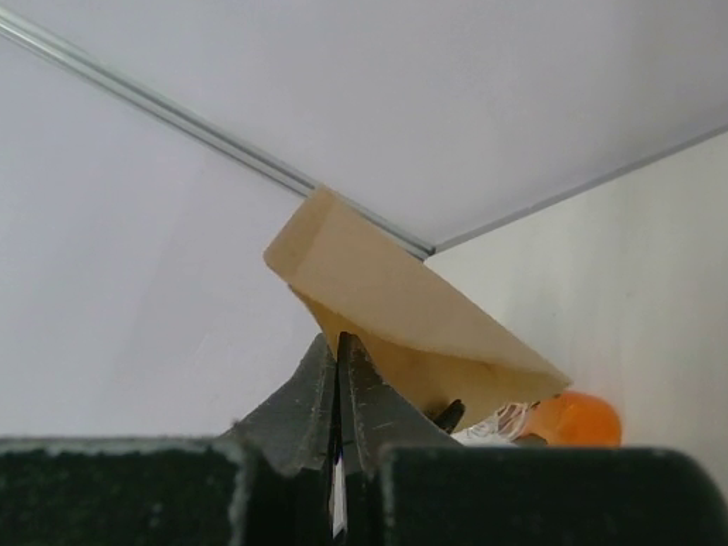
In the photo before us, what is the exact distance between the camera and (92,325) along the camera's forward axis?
0.781 metres

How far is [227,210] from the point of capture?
0.920m

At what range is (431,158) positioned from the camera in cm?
83.0

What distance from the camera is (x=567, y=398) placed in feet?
1.820

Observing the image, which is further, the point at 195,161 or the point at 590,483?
the point at 195,161

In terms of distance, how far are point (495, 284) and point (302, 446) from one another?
2.608 ft

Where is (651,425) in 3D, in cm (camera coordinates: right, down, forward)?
(27.6, 14.7, 53.4)

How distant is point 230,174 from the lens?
0.936 m

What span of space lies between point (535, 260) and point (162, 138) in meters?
0.612

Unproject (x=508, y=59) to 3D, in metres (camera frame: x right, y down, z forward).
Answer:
(0.162, -0.240, 0.629)

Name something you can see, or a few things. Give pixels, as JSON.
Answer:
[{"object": "brown filter", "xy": [408, 312]}]

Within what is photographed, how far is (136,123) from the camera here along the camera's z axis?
872 millimetres

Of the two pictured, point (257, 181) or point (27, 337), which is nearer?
point (27, 337)

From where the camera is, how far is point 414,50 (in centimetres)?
65.4

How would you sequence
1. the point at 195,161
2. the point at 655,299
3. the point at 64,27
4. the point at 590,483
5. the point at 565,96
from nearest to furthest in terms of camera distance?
the point at 590,483 → the point at 655,299 → the point at 565,96 → the point at 64,27 → the point at 195,161

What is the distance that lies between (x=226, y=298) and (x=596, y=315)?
54.9cm

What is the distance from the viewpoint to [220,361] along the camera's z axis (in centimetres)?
86.4

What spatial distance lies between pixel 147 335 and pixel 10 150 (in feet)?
1.080
